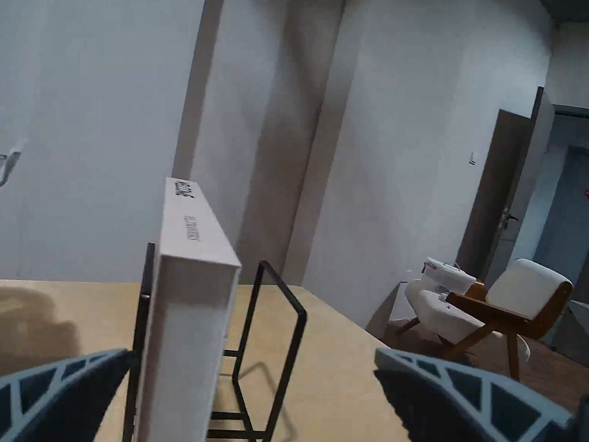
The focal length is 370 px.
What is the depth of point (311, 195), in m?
1.903
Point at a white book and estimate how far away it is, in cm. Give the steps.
Position in the image: (185, 375)
Edges: (144, 356), (220, 367)
Size in pixels = √((220 − 144)² + (367 − 356)²) = 77 px
Real size ≈ 3.1 cm
Depth = focal length × real size ÷ size in pixels = 370 × 3.1 ÷ 77 = 14.9 cm
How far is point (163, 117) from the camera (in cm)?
131.5
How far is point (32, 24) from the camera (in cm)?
113.6
